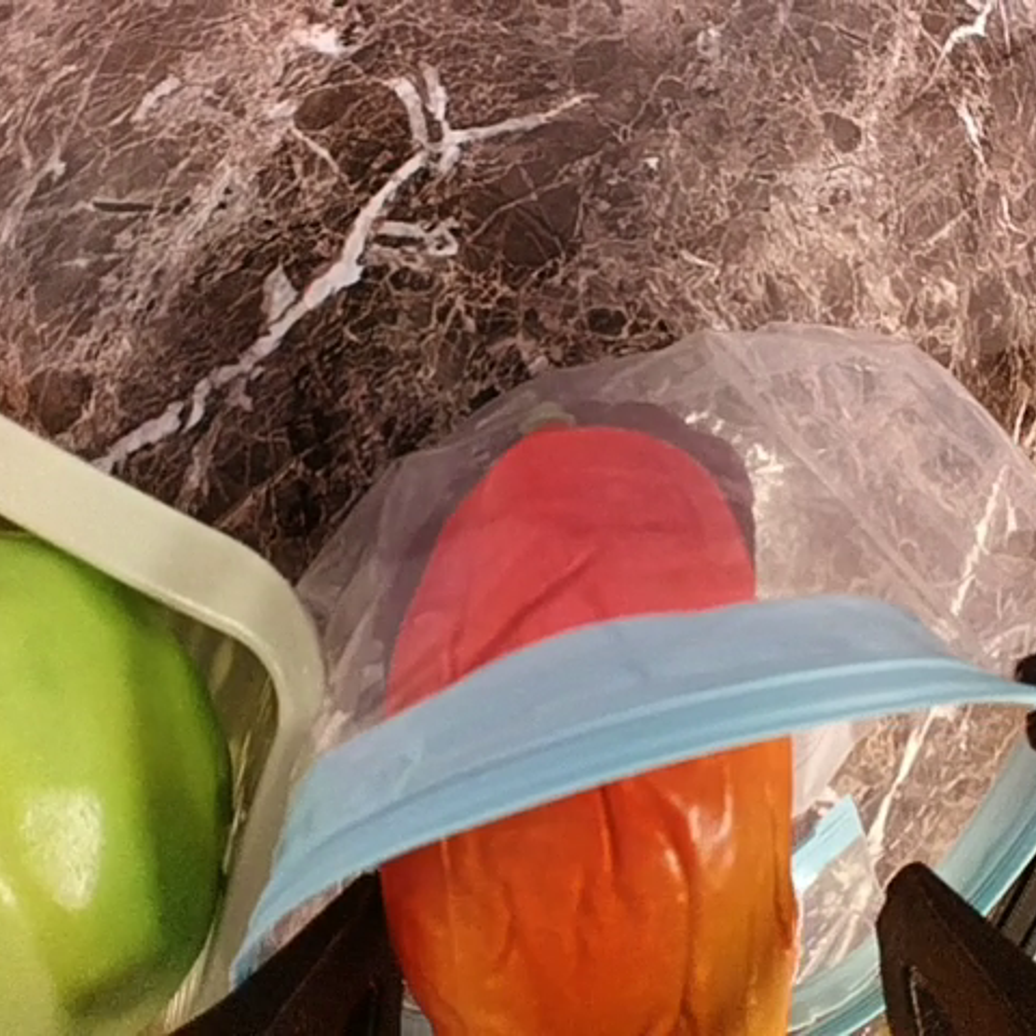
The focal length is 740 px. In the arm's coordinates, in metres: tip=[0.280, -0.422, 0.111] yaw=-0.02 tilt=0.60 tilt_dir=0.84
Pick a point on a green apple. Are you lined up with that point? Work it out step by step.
Green apple: pixel (91, 754)
Where the gripper would land if it went straight down: (644, 913)
Error right in the image ≈ -0.066 m
Error up in the image ≈ 0.030 m
Image right, in the arm's axes = (cos(yaw), sin(yaw)) = (cos(-0.02), sin(-0.02)) = (1.000, -0.020)
Image up, in the arm's axes = (-sin(yaw), cos(yaw)) = (0.020, 1.000)
Move = error right × image right + error up × image up = -0.066 × (1.000, -0.020) + 0.030 × (0.020, 1.000) = (-0.065, 0.031) m
New position = tip + move = (0.280, -0.422) + (-0.065, 0.031) = (0.215, -0.391) m
Distance to move = √((-0.065)² + 0.031²) = 0.072 m
Lined up (within 0.02 m)? 0.072 ≥ 0.02, so no
